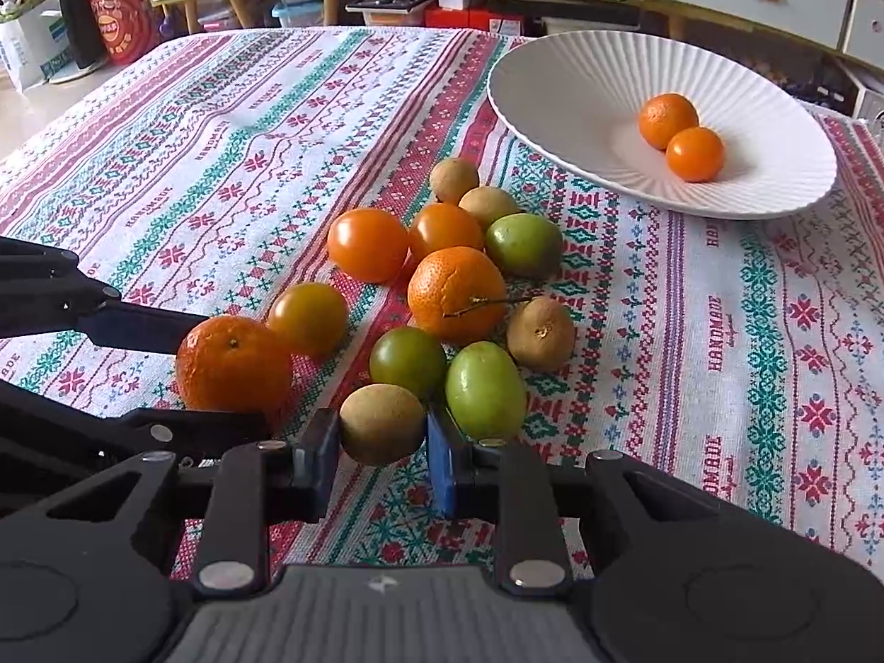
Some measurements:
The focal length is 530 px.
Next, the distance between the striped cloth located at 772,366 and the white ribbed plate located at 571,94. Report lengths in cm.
20.7cm
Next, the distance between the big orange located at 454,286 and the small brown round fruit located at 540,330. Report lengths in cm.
3.5cm
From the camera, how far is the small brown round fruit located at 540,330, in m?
0.183m
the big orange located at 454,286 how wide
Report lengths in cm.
3.7cm
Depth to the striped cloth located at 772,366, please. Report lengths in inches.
6.7in
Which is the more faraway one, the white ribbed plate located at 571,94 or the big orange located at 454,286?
The white ribbed plate
